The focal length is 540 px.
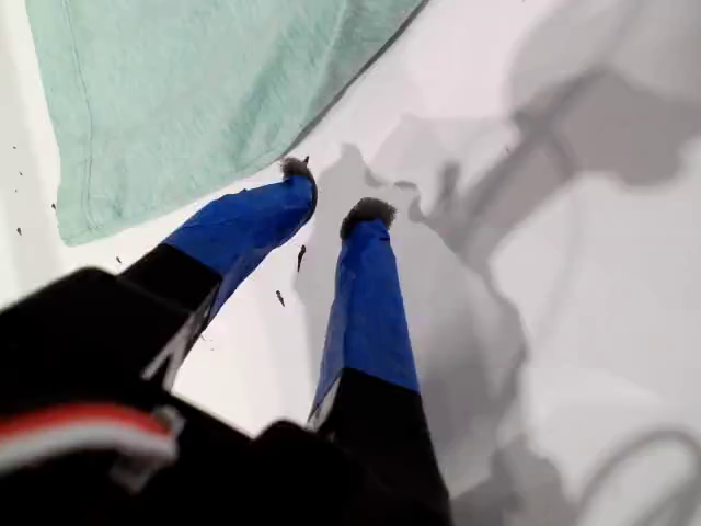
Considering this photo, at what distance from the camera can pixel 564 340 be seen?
174mm

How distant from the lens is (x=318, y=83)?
191 millimetres

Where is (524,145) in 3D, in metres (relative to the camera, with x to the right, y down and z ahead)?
(0.055, -0.036, 0.167)

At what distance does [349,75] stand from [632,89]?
88 mm

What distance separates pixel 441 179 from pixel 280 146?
0.065m

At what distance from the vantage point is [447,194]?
0.598 ft

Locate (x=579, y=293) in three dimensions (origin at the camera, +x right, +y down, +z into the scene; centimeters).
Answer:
(7.2, 0.9, 16.8)

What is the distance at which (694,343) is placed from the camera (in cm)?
15.5

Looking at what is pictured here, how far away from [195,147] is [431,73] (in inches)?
4.04

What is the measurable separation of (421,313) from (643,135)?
9.0 centimetres

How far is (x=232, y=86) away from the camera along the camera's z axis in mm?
208

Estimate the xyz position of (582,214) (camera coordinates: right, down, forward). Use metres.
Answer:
(0.071, -0.015, 0.163)

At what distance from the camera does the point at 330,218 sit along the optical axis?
0.209 metres

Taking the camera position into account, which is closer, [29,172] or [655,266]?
[655,266]

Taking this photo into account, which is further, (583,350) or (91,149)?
(91,149)

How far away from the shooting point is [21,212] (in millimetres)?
302

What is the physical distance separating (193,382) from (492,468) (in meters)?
0.152

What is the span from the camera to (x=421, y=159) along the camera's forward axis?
0.184 meters

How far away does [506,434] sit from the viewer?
0.191m

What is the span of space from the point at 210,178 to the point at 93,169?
0.249 feet

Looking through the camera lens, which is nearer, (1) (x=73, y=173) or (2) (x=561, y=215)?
(2) (x=561, y=215)
